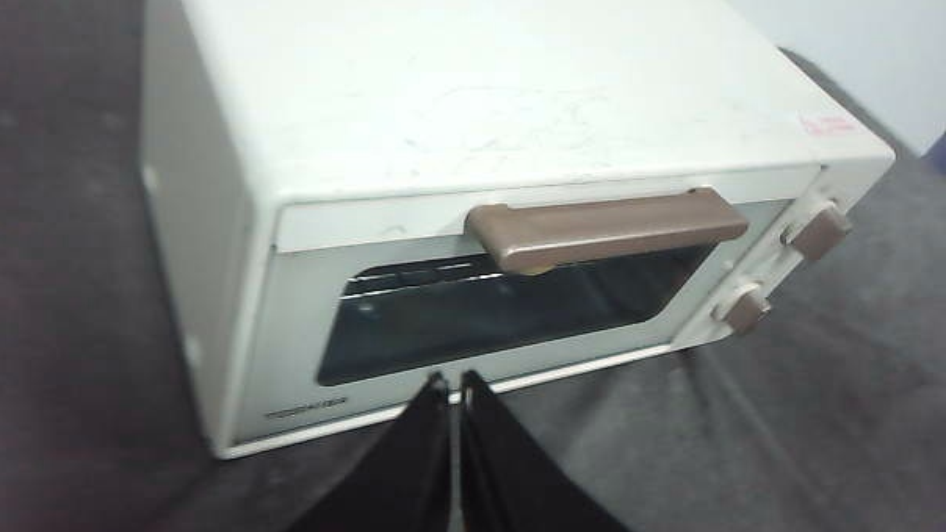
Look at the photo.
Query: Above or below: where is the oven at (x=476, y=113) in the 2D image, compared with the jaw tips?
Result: In the 2D image, the oven at (x=476, y=113) is above the jaw tips.
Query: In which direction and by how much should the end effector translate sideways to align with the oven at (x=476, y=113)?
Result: Close to 0.9 cm right.
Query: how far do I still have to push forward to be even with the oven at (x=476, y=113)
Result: 18.0 cm or so.
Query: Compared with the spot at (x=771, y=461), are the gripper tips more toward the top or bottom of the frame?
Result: The gripper tips are nearer the top of the frame than the spot at (x=771, y=461).
